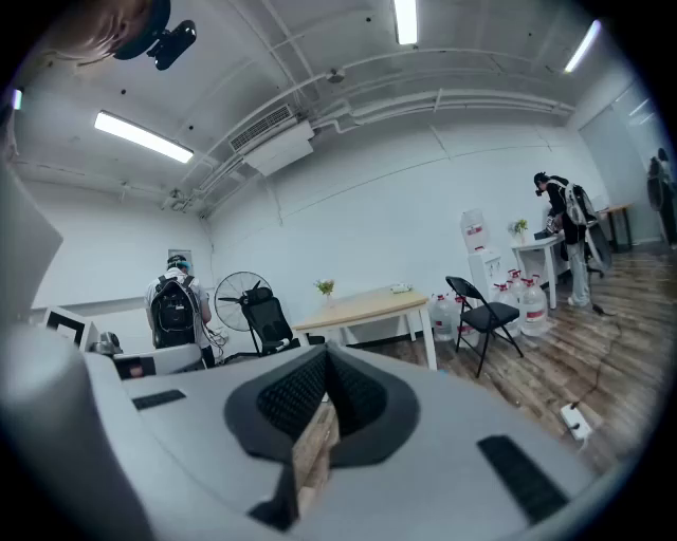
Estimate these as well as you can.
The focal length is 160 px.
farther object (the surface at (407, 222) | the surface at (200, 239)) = The surface at (200, 239).
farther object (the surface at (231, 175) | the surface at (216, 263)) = The surface at (216, 263).
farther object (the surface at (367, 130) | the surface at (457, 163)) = The surface at (367, 130).
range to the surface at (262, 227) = 8.1 feet.
